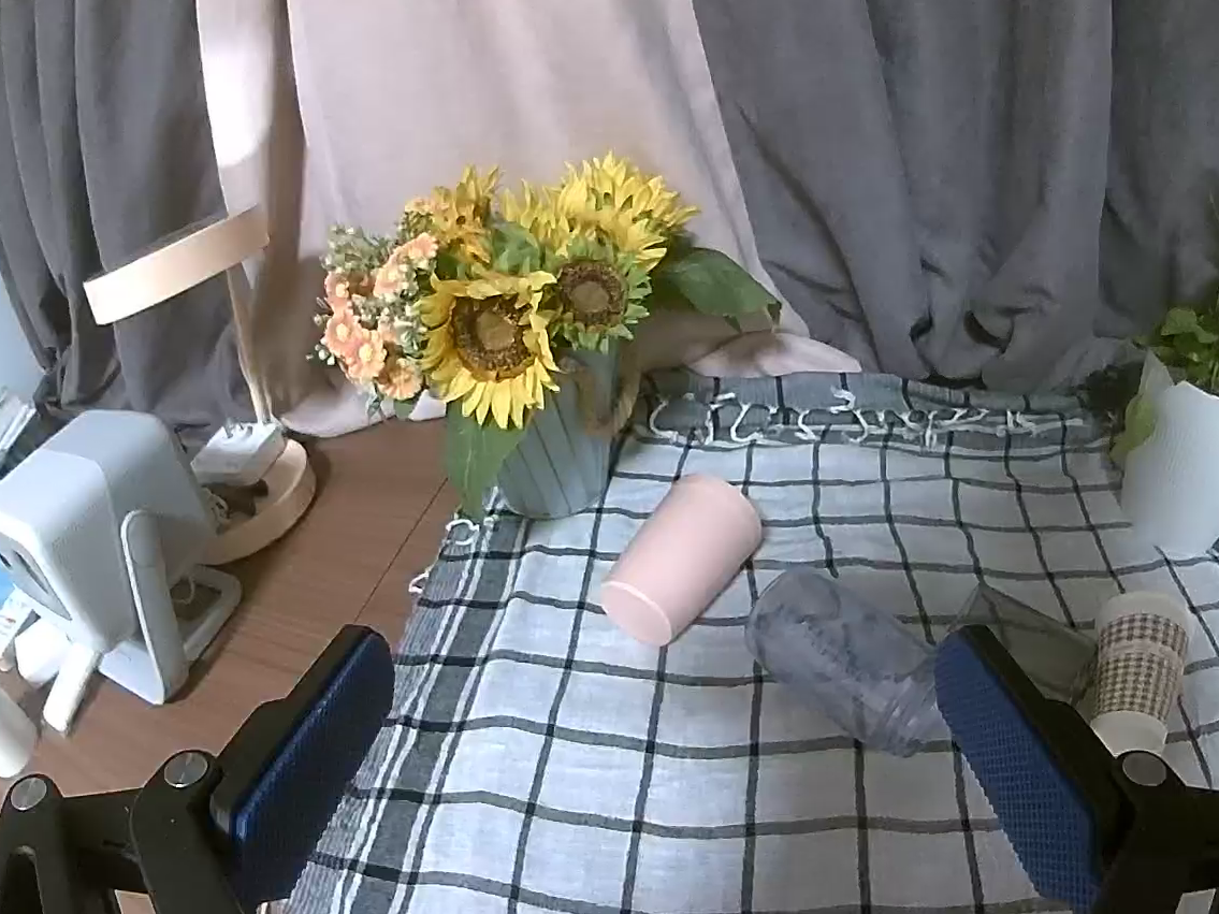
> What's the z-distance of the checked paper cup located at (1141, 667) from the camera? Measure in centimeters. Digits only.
29.3
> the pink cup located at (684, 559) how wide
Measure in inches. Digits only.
2.7
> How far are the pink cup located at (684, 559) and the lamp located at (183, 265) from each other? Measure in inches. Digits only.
16.8
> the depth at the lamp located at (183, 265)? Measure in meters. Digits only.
0.384
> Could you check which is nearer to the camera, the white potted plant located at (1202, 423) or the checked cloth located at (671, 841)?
checked cloth
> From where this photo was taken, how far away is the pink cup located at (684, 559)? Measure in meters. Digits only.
0.413
